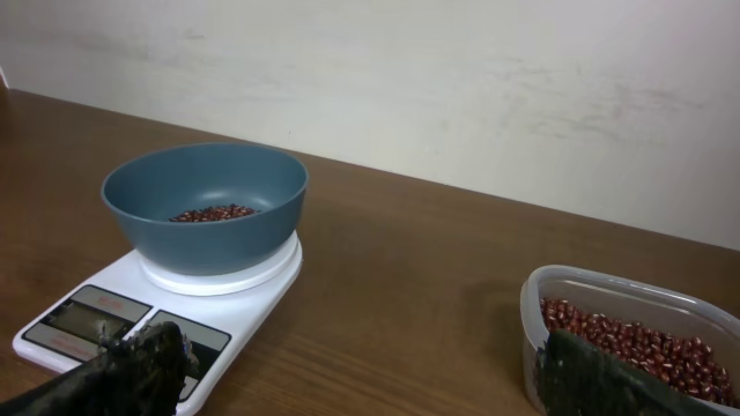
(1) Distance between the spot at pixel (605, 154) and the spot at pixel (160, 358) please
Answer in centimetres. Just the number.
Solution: 60.5
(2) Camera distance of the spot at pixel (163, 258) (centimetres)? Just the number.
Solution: 28.9
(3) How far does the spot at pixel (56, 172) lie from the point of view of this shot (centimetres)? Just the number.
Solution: 52.6
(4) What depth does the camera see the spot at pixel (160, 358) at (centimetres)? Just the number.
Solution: 8.4
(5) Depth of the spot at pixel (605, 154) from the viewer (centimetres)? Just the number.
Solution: 53.4
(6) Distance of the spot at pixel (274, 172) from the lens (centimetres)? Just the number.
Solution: 39.9
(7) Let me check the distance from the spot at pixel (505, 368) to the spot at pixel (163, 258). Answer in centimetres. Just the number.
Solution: 28.9
